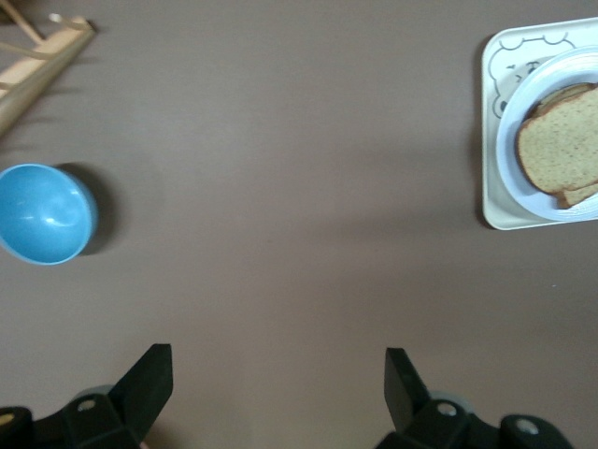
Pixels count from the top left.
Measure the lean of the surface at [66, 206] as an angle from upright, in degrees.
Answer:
84 degrees
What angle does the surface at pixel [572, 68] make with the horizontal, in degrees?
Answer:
3 degrees
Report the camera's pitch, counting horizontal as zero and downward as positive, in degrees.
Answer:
78 degrees
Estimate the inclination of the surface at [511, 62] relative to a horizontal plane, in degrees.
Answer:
1 degree
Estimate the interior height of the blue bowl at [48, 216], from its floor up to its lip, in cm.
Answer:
4.2cm
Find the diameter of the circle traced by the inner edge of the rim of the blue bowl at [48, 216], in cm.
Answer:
12.9cm
